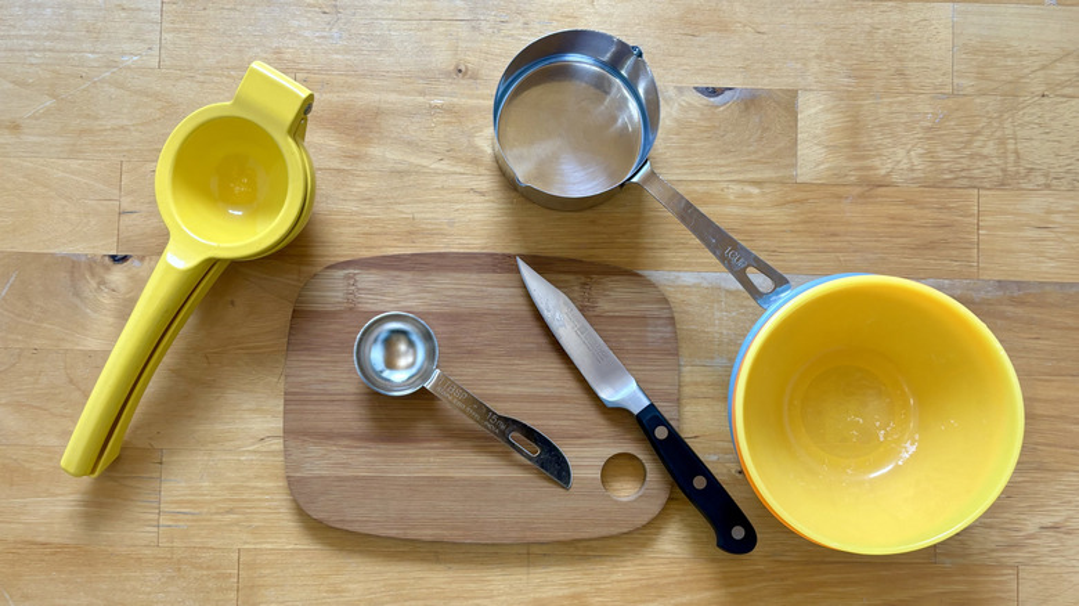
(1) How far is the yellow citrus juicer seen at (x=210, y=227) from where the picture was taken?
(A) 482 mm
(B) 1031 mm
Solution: A
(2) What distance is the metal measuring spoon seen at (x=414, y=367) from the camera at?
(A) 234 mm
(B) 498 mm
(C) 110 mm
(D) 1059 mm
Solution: B
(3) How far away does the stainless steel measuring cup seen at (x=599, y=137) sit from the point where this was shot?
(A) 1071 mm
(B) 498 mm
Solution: B
